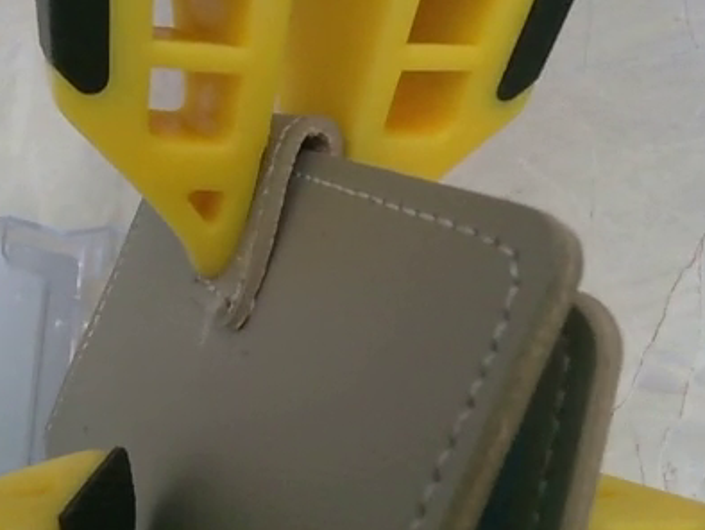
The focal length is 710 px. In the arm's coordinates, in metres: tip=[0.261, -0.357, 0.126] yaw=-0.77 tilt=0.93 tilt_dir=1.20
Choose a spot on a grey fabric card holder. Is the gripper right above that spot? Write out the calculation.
Grey fabric card holder: at (364, 444)
Spot straight below the gripper: (305, 490)
Offset right in the image: about 0.018 m
Offset up in the image: about 0.003 m
Image right, in the arm's axes = (cos(yaw), sin(yaw)) = (cos(-0.77), sin(-0.77)) = (0.718, -0.696)
Image up, in the arm's axes = (-sin(yaw), cos(yaw)) = (0.696, 0.718)
Move = offset right * image right + offset up * image up = 0.018 * (0.718, -0.696) + 0.003 * (0.696, 0.718) = (0.015, -0.010) m
Target = tip + move = (0.261, -0.357) + (0.015, -0.010) = (0.276, -0.367) m
Distance to move = sqrt(0.015^2 + (-0.010)^2) = 0.018 m
Lined up (within 0.02 m)? 0.018 < 0.02, so yes
